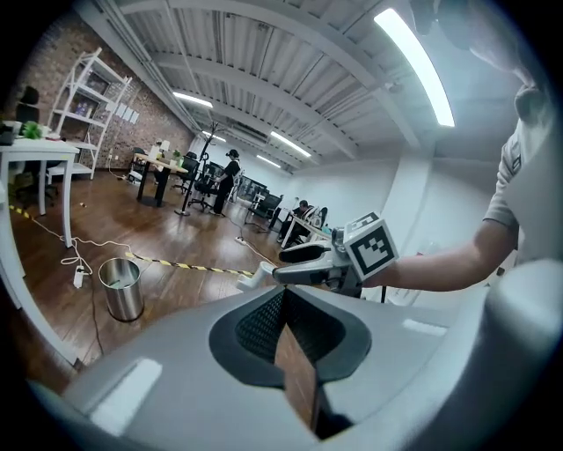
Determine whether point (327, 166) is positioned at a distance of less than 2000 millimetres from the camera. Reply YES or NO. NO
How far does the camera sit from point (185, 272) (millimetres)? About 1026 millimetres.
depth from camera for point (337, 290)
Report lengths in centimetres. 19.5 centimetres.
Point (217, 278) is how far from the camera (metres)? Maybe 1.196 metres.
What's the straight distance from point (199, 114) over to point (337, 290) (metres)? 6.579 metres or so.
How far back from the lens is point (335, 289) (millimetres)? About 196 millimetres from the camera.
